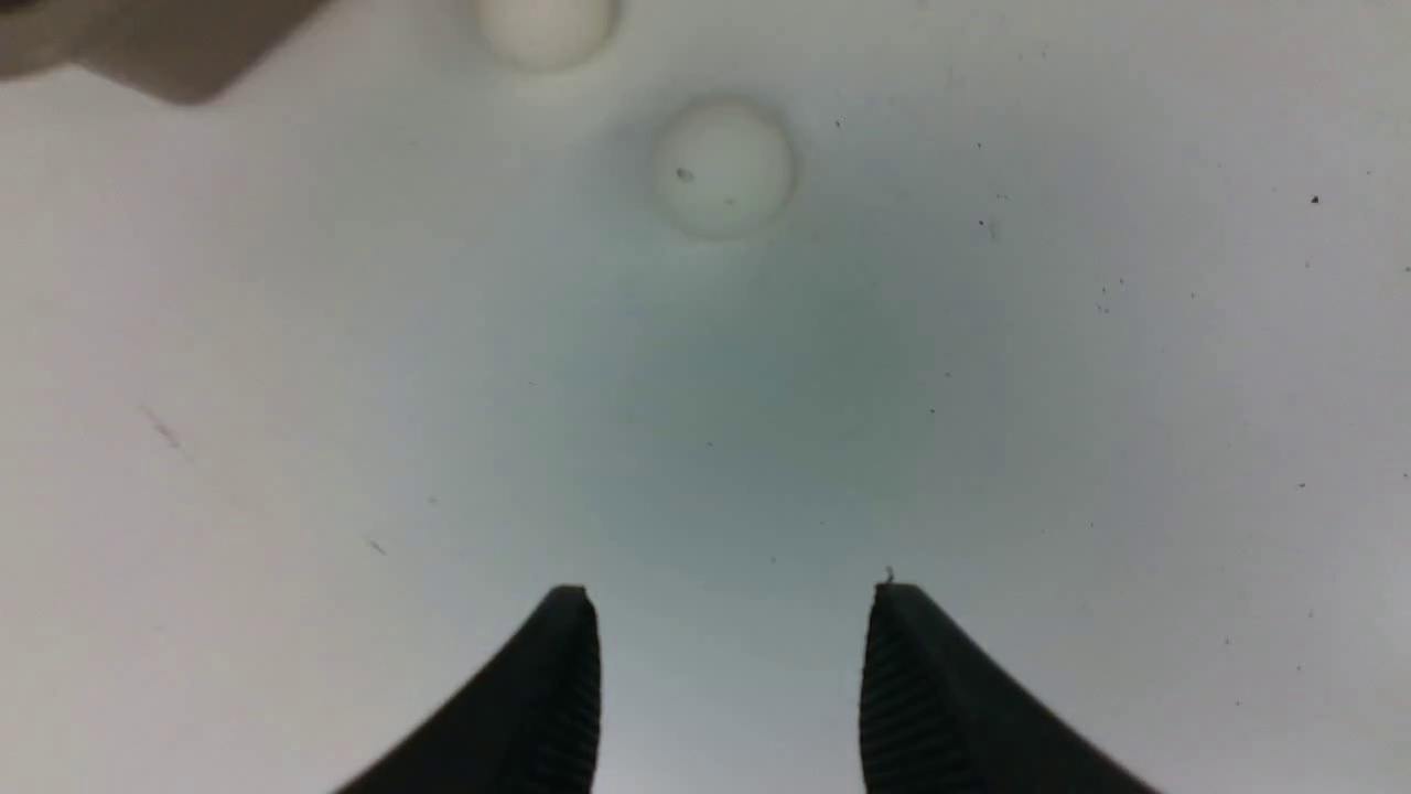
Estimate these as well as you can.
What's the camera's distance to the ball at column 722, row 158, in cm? The ball at column 722, row 158 sits about 26.1 centimetres away.
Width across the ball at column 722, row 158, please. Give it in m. Roughly 0.039 metres.
